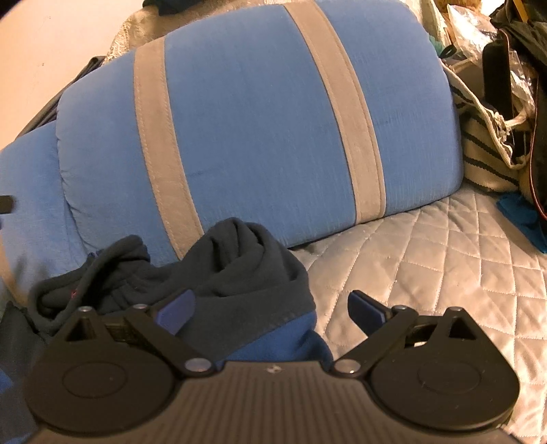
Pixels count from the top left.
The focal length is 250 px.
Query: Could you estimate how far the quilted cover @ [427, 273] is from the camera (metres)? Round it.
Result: Around 0.21 m.
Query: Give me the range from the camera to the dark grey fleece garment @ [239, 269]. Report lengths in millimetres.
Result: Around 218 mm.
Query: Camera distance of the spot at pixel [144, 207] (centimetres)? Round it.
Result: Around 27 cm.
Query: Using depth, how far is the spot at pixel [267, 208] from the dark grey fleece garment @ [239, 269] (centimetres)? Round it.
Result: Around 9 cm.
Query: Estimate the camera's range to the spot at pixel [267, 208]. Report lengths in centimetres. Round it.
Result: Around 28 cm.
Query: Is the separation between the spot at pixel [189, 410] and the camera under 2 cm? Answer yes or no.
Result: No.
